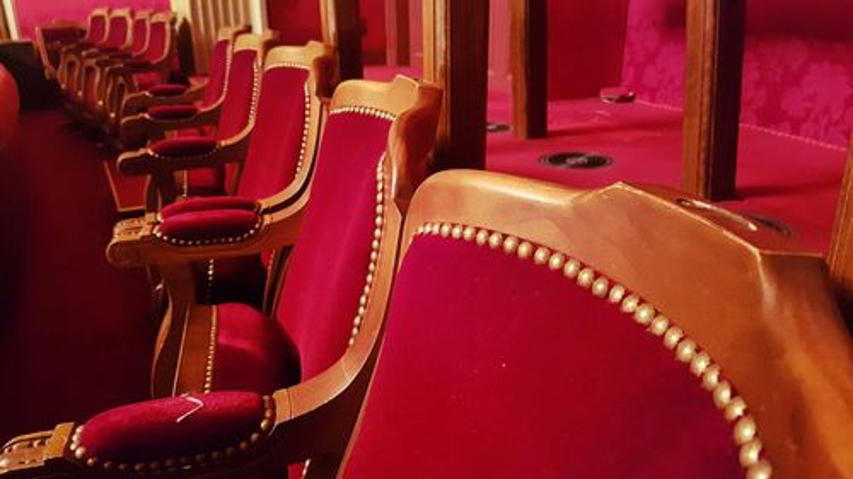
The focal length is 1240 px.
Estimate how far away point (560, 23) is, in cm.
405.9
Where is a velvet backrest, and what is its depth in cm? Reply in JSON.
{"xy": [333, 239], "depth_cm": 215.6}
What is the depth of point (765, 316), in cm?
132.5
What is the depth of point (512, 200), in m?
1.53
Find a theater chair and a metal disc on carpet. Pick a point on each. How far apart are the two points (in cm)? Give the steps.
Theater chair: at (255, 164), depth ≈ 310.0 cm
Metal disc on carpet: at (577, 161), depth ≈ 306.2 cm
Offset in the image plane ≈ 80.1 cm
Depth offset = 310.0 − 306.2 = 3.8 cm
Total distance = √(offset in the image plane² + depth offset²) = √(80.1² + 3.8²) = 80.2 cm
